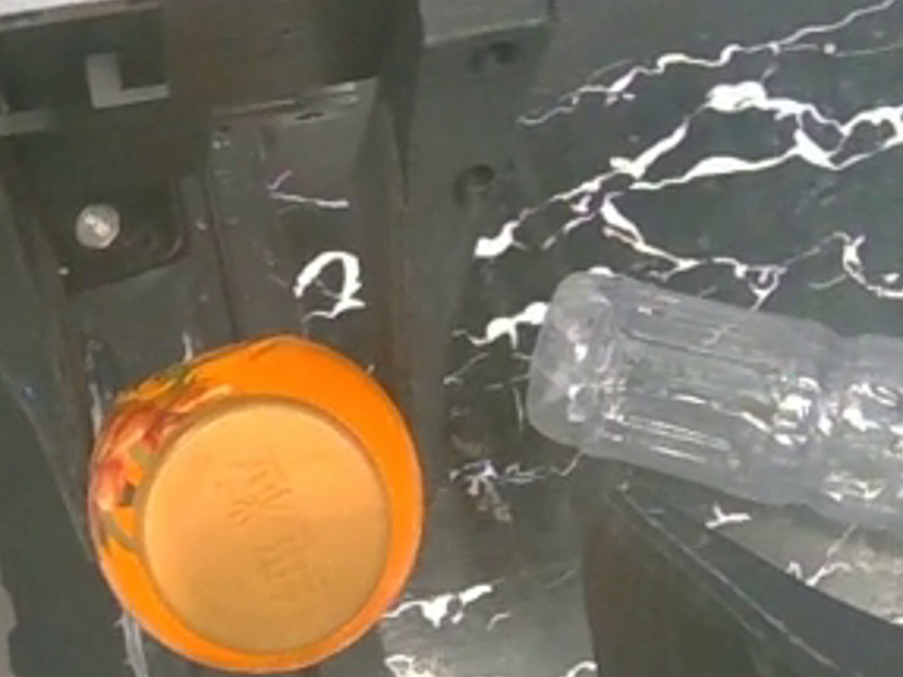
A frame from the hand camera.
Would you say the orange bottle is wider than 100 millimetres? No.
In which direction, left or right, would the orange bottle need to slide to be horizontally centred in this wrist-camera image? right
